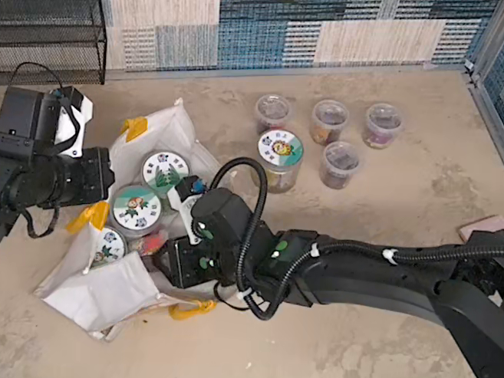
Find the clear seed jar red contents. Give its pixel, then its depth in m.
(330, 113), 1.086 m
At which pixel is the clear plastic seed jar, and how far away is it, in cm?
(275, 108), 110.1 cm
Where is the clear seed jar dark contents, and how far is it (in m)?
(383, 120), 1.076 m
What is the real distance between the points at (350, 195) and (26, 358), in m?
0.609
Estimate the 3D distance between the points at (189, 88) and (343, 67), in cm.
34.8
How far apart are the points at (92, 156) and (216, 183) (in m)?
0.192
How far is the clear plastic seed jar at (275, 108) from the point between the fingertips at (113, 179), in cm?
41.9
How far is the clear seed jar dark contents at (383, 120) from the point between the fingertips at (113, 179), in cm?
54.8
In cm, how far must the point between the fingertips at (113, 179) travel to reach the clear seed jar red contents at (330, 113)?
47.8
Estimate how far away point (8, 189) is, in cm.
54.7
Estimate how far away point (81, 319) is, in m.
0.886
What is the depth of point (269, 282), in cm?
66.0
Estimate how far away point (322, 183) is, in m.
1.060
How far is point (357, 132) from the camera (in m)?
1.133
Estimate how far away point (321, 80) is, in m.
1.229
